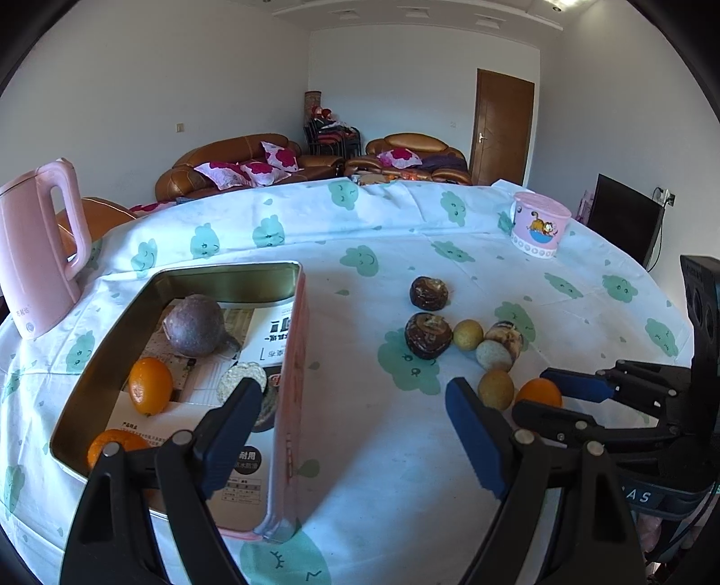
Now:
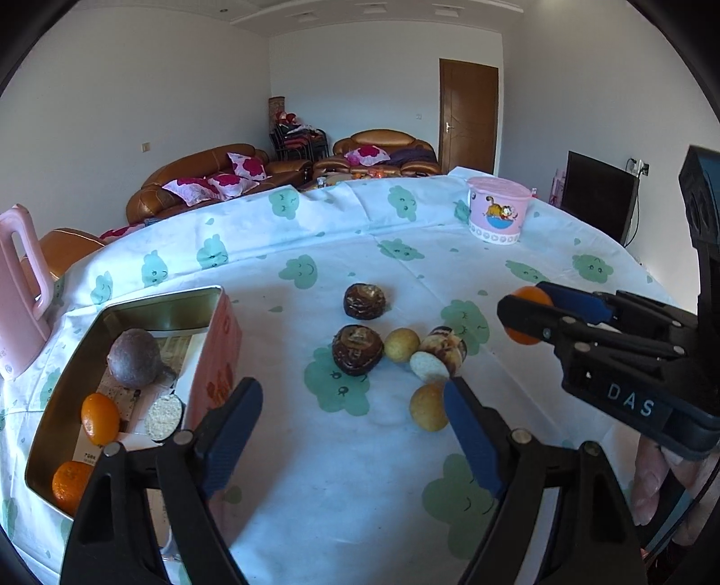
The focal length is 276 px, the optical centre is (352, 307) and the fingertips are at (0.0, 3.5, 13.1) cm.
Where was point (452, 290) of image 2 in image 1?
[502, 292]
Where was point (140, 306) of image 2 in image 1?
[199, 273]
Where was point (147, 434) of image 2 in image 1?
[218, 402]
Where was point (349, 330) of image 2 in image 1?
[425, 316]
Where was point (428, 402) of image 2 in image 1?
[498, 384]
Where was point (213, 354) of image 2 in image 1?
[298, 325]
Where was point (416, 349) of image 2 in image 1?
[482, 338]
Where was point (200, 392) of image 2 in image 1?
[291, 361]
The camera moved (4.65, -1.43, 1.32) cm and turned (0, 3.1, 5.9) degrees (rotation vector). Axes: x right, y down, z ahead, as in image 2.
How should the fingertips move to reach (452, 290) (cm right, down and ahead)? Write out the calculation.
In image 1: (502, 292)
Lens distortion: too large to triangulate
Depth ≈ 26.9 cm
Right of the camera ≈ 10.3 cm
Down from the camera ≈ -1.8 cm
From the fingertips = (right, down, depth) - fingertips = (10.3, -1.8, 26.9) - (0.0, 3.5, 13.1) = (10.3, -5.3, 13.8) cm
Between the fingers? no
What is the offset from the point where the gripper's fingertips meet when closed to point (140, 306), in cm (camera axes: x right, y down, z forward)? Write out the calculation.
In image 1: (199, 273)
Lens distortion: too large to triangulate
Depth ≈ 20.5 cm
Right of the camera ≈ -20.2 cm
Down from the camera ≈ -0.2 cm
From the fingertips = (right, down, depth) - fingertips = (-20.2, -0.2, 20.5) - (0.0, 3.5, 13.1) = (-20.2, -3.7, 7.4) cm
Between the fingers? no
